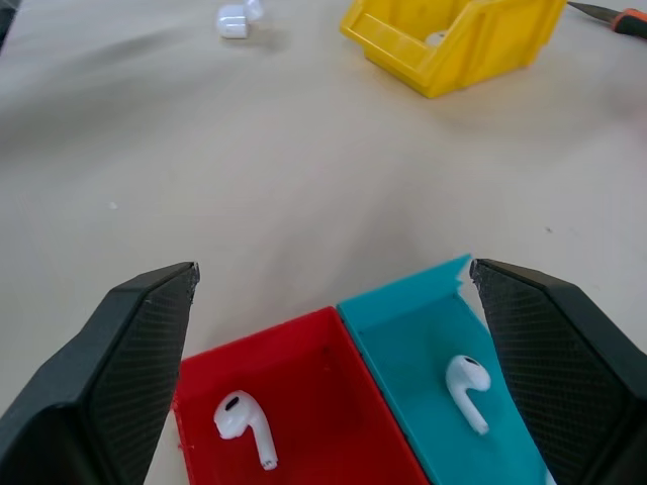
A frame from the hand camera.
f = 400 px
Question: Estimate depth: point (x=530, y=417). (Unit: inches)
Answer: 3.1 in

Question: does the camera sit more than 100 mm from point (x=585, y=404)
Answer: nope

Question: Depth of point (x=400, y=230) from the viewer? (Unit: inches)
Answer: 9.9 in

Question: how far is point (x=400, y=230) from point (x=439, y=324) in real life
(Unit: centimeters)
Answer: 7.1 cm

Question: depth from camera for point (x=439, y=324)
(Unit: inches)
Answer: 7.8 in

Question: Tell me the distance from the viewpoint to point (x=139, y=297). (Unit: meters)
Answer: 0.073 m

